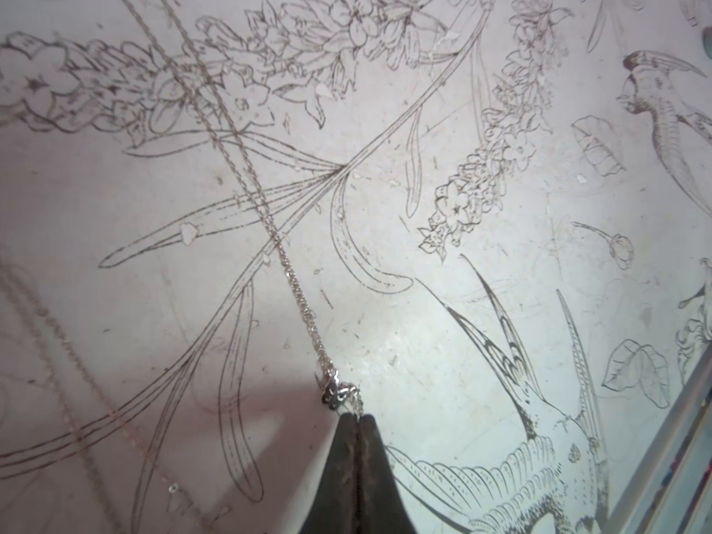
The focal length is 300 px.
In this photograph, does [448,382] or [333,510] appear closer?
[333,510]

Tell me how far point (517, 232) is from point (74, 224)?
17.3cm

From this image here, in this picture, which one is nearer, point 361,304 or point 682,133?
point 361,304

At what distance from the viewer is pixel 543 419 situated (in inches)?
5.80

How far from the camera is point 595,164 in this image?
173 millimetres

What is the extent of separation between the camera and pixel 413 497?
0.120 meters

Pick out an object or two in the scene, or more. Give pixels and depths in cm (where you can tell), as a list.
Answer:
- small ornament (333,398): 11.1 cm
- necklace (297,296)

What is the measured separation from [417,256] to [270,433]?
83 mm

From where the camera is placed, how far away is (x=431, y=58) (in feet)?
0.442

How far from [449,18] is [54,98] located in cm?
15.6

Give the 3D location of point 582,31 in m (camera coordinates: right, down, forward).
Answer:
(0.137, -0.133, 0.177)

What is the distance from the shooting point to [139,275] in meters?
0.091

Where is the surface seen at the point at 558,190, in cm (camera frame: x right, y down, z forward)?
(11.0, -3.9, 16.1)

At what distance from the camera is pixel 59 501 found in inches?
3.24

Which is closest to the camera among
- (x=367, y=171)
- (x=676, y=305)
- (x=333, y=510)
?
(x=333, y=510)

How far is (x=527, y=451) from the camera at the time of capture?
0.142 meters

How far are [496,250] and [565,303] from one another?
0.174ft

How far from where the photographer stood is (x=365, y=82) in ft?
0.400
